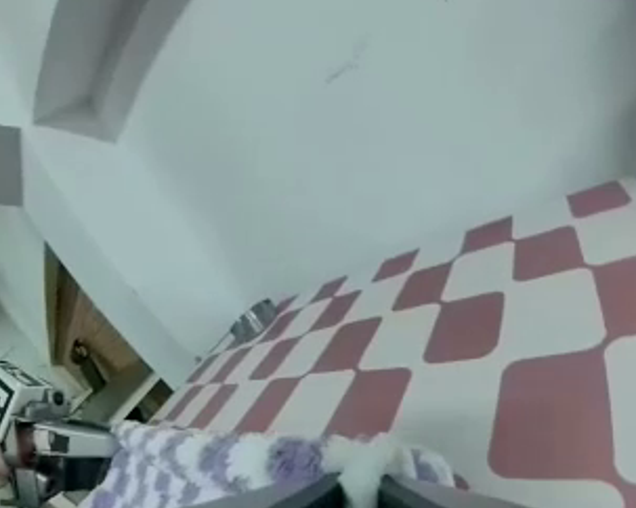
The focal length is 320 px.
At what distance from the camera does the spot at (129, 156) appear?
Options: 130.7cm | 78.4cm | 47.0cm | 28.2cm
78.4cm
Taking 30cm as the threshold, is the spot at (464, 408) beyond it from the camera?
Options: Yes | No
No
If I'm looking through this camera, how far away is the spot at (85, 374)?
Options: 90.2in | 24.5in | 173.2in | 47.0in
90.2in
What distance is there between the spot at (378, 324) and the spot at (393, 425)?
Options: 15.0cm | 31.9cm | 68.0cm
15.0cm
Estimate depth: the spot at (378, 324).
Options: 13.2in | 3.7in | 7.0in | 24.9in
13.2in
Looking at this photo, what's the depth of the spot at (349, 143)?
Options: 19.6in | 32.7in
19.6in
